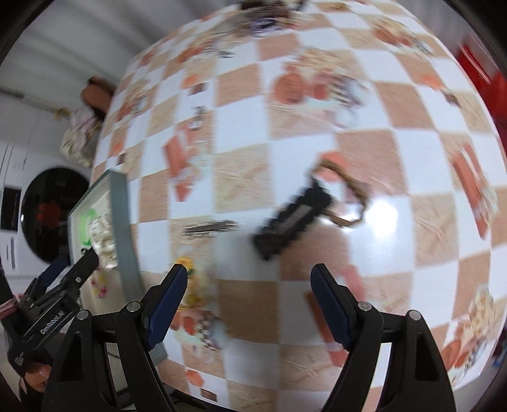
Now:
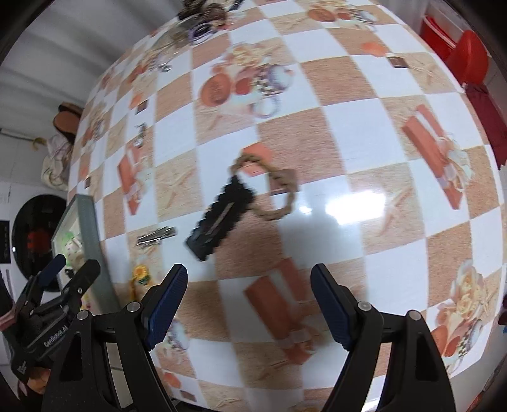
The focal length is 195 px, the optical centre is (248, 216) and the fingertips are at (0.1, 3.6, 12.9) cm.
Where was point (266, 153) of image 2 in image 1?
[343, 162]
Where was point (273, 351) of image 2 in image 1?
[319, 354]
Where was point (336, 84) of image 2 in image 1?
[404, 110]
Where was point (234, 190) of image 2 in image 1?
[314, 194]
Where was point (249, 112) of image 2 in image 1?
[325, 118]
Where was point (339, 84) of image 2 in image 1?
[406, 111]
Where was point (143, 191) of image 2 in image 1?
[198, 177]
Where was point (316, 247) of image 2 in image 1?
[378, 257]
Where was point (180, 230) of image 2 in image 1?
[243, 226]
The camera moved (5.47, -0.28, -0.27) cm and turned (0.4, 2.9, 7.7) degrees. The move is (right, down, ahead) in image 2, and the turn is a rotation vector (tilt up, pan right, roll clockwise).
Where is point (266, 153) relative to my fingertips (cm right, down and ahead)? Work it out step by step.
In image 1: (343, 162)
Lens distortion: too large to triangulate
Depth ≈ 16.4 cm
Right of the camera ≈ 1.6 cm
Down from the camera ≈ -5.5 cm
Offset = (right, down, depth) - fingertips = (1.6, -5.5, 16.4) - (0.1, 3.6, 12.9) = (1.5, -9.1, 3.5) cm
If I closed now, would that point be between the fingertips? no
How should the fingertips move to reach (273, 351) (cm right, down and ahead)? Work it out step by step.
In image 1: (319, 354)
Lens distortion: too large to triangulate
Depth ≈ 14.9 cm
Right of the camera ≈ 2.3 cm
Down from the camera ≈ 12.6 cm
Offset = (right, down, depth) - fingertips = (2.3, 12.6, 14.9) - (0.1, 3.6, 12.9) = (2.2, 9.0, 2.0) cm
If I closed now, would that point be between the fingertips? no
